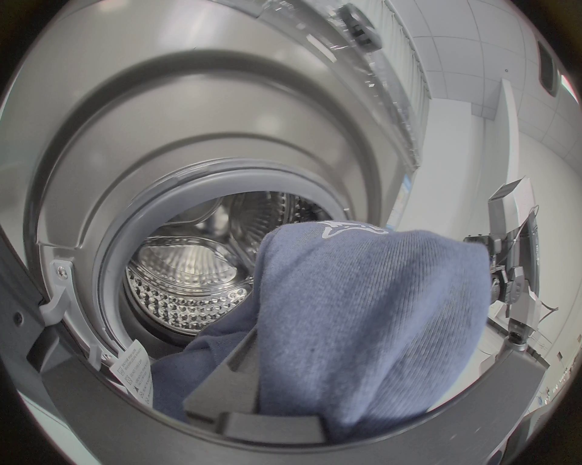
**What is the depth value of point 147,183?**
0.071 metres

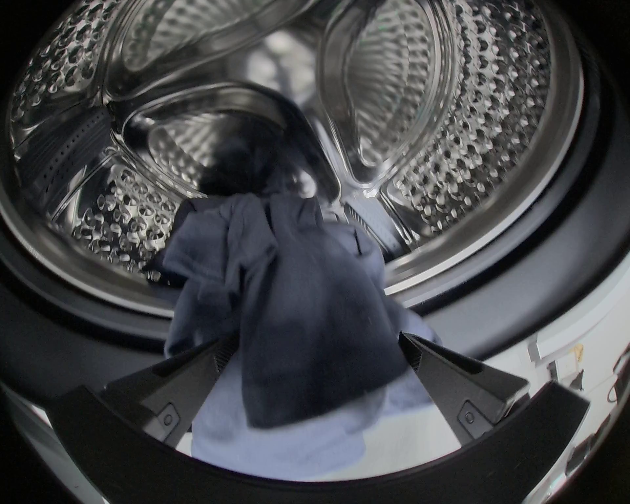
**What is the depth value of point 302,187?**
0.292 metres

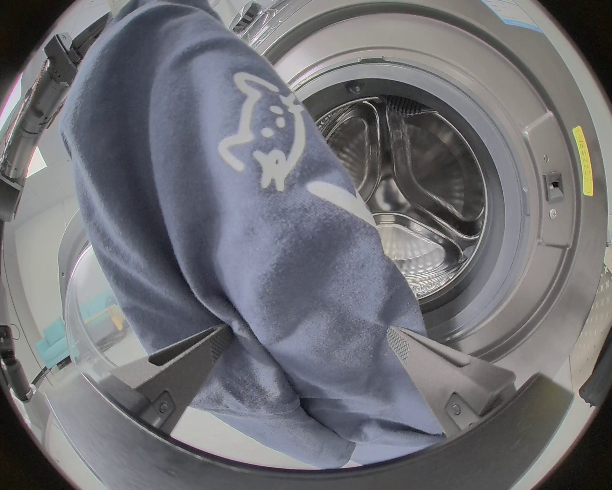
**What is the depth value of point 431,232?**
0.352 metres

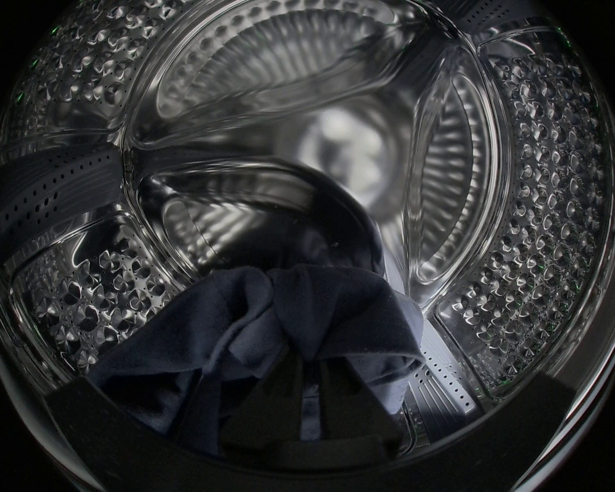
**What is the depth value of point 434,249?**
0.199 metres

